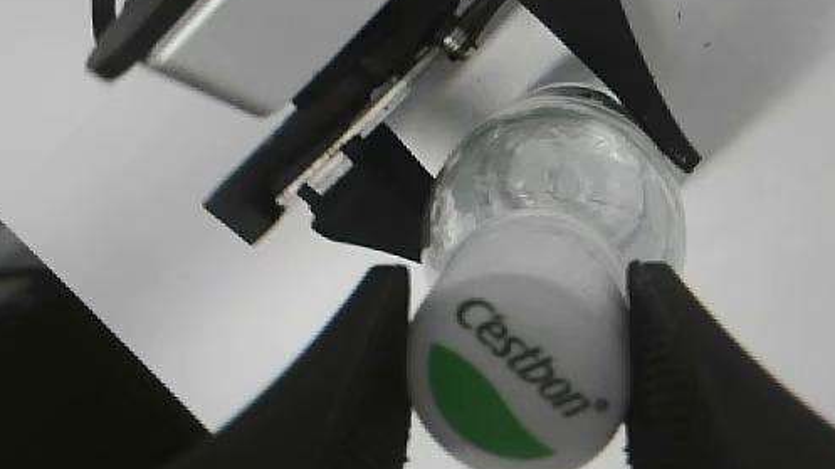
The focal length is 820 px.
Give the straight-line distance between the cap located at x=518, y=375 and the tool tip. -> 0.015 metres
